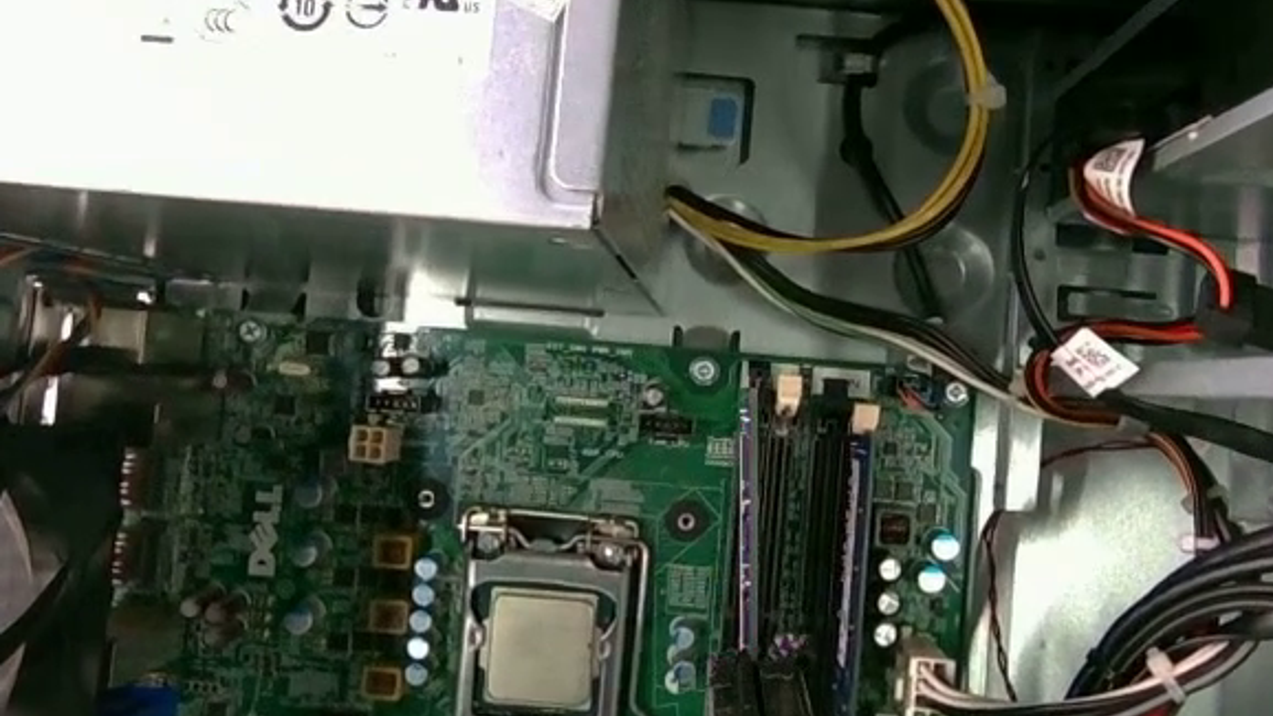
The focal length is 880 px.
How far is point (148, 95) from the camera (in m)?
0.114
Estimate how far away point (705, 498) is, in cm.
25.2
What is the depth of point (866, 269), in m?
0.263
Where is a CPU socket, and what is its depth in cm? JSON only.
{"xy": [556, 598], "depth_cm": 24.5}
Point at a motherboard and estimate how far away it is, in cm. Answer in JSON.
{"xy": [437, 556], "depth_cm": 25.1}
